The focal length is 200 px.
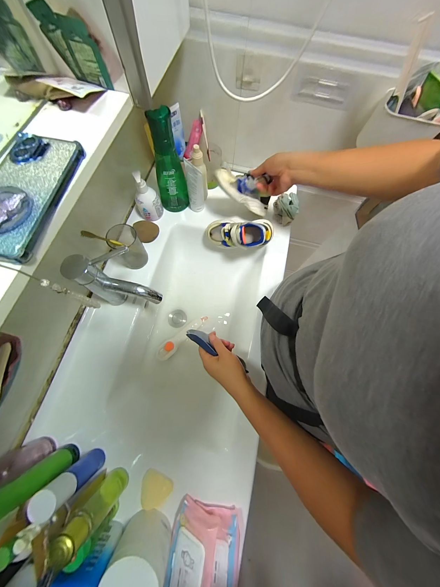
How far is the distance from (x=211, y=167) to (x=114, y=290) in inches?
17.73

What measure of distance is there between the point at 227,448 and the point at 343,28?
32.86 inches

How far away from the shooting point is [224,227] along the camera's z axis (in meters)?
0.549

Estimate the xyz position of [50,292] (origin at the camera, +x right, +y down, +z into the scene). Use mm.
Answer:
(-385, -4, 450)

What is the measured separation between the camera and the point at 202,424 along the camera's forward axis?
1.565ft

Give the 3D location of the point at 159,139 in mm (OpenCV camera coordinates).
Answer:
(-132, -333, 426)

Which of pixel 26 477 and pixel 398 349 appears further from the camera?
pixel 26 477

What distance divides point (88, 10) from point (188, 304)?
559 mm

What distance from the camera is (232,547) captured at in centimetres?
35.4

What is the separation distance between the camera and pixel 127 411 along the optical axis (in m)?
0.464

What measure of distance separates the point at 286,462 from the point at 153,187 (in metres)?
0.772

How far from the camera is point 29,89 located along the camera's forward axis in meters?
0.264

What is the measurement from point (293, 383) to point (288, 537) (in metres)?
0.594

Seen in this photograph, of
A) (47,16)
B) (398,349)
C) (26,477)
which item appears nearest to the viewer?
(398,349)

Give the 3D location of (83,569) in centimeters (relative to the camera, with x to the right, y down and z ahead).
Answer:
(-20.4, 40.9, 30.0)

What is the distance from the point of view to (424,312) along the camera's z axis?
0.137 m

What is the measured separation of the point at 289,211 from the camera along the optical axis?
59.0 centimetres

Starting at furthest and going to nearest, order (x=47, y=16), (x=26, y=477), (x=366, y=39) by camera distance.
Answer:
(x=366, y=39), (x=26, y=477), (x=47, y=16)

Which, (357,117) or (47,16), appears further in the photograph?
(357,117)

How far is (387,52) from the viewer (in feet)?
1.196

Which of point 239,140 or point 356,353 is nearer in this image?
point 356,353

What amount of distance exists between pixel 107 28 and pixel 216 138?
356 millimetres

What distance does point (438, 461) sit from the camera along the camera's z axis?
0.119 m
